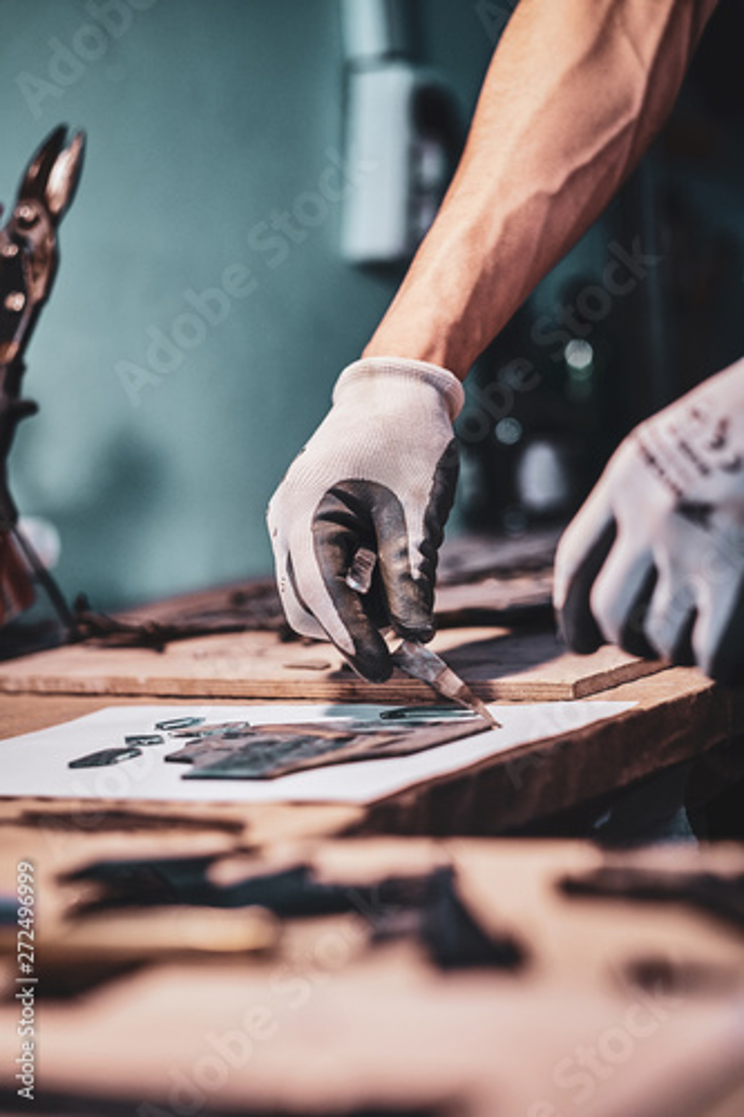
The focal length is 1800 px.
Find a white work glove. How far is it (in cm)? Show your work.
Position in the image: (369, 508)
Endpoints: (340, 648), (403, 360)
Apparent size = sqrt((403 - 340)**2 + (648 - 360)**2) = 295 px
Actual size ~ 16.9 cm
Distance = focal length * actual size / apparent size = 1800 * 16.9 / 295 = 103.1 cm
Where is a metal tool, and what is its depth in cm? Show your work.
Position in the image: (416, 651)
Endpoints: (351, 564), (492, 727)
Apparent size = sqrt((492 - 351)**2 + (727 - 564)**2) = 216 px
Actual size ~ 12.2 cm
Distance = focal length * actual size / apparent size = 1800 * 12.2 / 216 = 101.7 cm
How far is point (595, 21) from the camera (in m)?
1.114
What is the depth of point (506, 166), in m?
1.111
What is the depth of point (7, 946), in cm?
72.0
